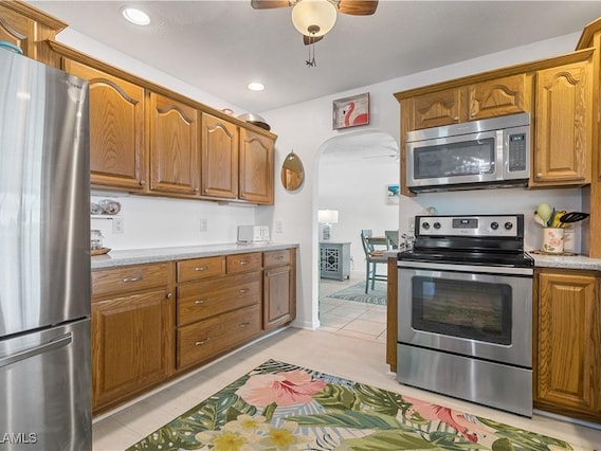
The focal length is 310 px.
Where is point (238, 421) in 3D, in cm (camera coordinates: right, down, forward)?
(-36, 114, 179)

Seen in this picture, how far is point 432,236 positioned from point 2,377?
2.49 m

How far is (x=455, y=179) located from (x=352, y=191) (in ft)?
15.3

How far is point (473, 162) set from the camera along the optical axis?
224cm

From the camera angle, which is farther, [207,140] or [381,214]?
[381,214]

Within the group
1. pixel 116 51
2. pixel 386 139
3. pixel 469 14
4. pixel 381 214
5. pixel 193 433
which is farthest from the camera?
pixel 381 214

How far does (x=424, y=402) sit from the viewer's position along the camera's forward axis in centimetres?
201

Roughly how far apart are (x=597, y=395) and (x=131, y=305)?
8.91 ft

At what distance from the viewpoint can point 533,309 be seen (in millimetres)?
1844

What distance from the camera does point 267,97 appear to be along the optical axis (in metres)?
3.35

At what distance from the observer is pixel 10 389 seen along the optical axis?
1150 mm

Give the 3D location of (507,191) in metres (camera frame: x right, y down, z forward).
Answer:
(1.63, -0.27, 2.42)

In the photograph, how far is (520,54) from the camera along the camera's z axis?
242cm

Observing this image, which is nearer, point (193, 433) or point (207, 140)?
point (193, 433)

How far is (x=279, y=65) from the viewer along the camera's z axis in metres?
2.65

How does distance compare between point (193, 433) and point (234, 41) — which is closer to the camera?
point (193, 433)

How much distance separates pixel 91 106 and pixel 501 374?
10.00ft

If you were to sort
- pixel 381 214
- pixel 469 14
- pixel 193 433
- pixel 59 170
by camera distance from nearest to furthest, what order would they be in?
pixel 59 170 → pixel 193 433 → pixel 469 14 → pixel 381 214

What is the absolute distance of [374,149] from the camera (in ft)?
18.3

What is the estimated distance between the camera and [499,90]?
2.18m

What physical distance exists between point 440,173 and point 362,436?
184 centimetres

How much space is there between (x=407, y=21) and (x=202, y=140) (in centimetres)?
182

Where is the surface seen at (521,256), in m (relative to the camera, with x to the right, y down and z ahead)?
(1.41, 0.20, 1.96)
